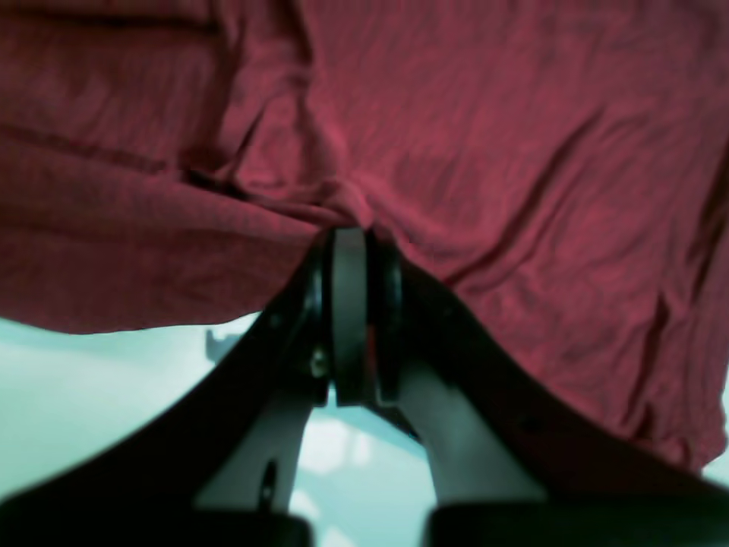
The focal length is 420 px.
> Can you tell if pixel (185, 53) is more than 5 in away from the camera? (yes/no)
yes
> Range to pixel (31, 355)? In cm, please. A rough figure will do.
17 cm
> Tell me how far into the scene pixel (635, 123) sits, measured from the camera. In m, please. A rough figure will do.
0.21 m
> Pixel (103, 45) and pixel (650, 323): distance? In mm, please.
281 mm
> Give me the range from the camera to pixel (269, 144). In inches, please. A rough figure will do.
7 in
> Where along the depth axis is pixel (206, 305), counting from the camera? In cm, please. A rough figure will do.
18 cm
